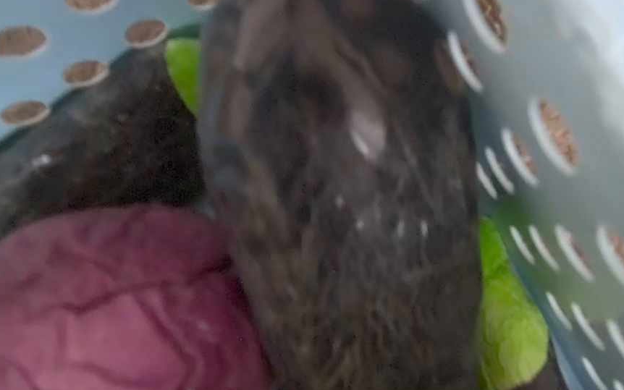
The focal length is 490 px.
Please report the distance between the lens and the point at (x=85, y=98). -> 115 millimetres
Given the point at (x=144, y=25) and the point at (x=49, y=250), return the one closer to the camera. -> the point at (x=49, y=250)
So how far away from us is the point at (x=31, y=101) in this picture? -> 112 millimetres
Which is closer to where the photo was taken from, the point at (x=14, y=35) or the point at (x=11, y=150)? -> the point at (x=14, y=35)
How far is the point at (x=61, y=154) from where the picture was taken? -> 116 millimetres
